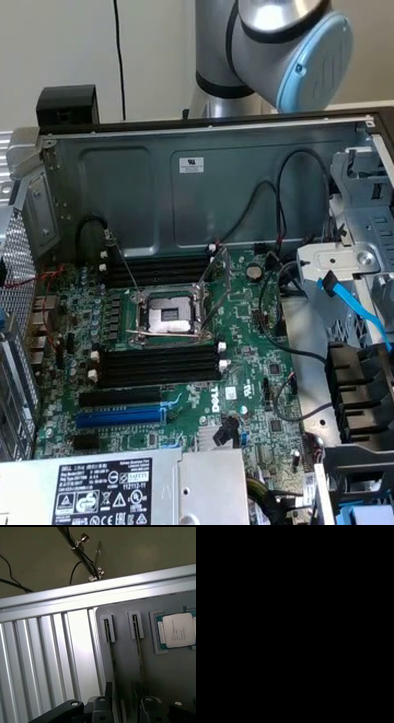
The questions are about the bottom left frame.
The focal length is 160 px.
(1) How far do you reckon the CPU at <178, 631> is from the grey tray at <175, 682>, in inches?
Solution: Close to 2.8 in.
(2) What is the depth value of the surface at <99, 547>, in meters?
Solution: Roughly 1.103 m.
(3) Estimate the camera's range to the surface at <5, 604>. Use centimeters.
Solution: 26.0 cm or so.
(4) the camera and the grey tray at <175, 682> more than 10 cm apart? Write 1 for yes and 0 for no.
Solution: 1
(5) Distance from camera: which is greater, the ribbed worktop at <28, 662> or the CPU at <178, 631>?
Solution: The more distant is the ribbed worktop.
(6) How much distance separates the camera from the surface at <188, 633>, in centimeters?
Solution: Its depth is about 19.5 cm.
